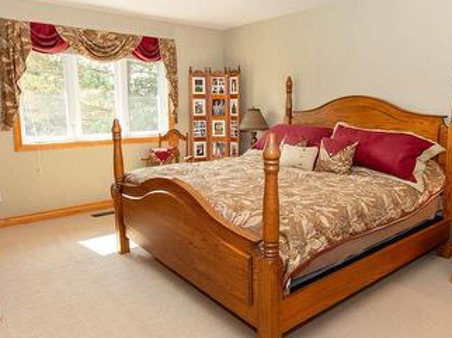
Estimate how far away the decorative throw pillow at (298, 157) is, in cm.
339.1
